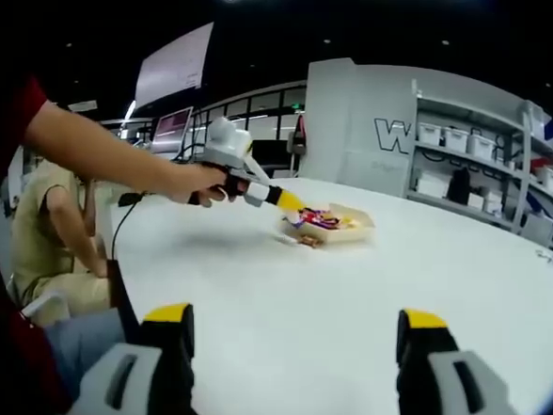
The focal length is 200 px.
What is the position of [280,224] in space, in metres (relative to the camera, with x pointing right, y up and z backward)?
(0.009, -0.038, -0.438)

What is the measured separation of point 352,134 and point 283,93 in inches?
75.81

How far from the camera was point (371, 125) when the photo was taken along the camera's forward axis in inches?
90.53

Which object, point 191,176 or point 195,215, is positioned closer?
point 191,176

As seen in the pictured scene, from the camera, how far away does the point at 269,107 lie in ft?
12.565

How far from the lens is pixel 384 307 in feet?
0.601

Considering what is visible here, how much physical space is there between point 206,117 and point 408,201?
578.6 centimetres

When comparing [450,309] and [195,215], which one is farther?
[195,215]

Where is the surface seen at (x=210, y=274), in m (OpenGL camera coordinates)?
(-0.088, -0.085, -0.238)

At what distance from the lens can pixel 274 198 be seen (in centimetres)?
29.2

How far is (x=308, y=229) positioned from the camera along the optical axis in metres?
0.351

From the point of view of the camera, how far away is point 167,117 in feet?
2.785

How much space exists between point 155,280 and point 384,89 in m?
3.010

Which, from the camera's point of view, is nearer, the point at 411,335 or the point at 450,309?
the point at 411,335

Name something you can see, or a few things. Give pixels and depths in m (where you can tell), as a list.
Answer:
- tray (355,232): 0.335 m
- seated person (50,227)

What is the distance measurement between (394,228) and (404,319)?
1.484 ft

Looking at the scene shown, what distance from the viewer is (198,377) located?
9.8cm

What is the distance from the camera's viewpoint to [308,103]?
100.93 inches
